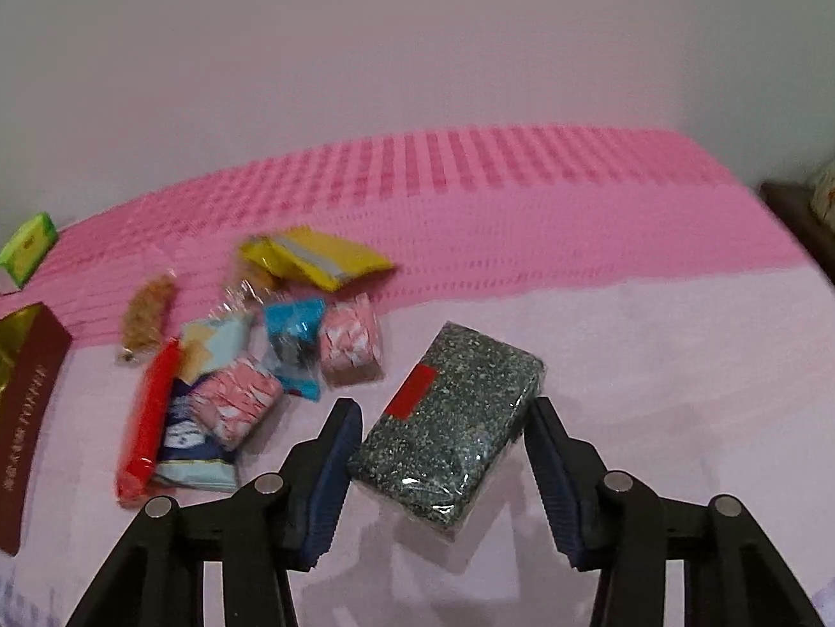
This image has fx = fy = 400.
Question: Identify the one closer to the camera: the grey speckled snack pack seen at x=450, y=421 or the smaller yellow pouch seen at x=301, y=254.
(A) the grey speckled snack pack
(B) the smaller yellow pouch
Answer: A

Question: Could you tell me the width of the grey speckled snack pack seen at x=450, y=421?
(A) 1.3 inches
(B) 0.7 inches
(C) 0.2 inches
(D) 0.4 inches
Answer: A

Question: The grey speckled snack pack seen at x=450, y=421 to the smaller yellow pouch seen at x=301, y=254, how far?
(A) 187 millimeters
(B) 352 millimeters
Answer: A

